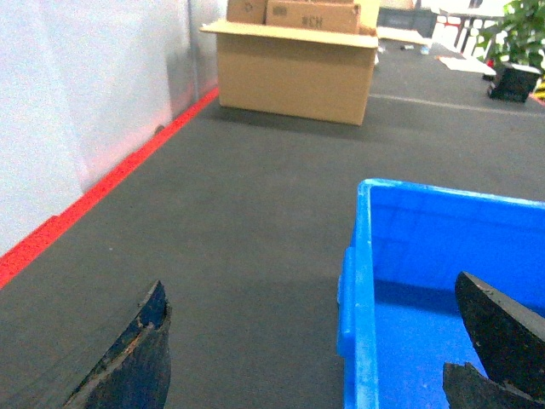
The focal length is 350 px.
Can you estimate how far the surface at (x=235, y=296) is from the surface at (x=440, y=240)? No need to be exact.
~28 centimeters
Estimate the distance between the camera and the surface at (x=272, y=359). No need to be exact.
~40 centimeters
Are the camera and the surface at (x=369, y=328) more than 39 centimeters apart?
no
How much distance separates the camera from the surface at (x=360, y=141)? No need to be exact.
~96 centimeters
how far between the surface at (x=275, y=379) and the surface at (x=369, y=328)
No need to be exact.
~18 centimeters
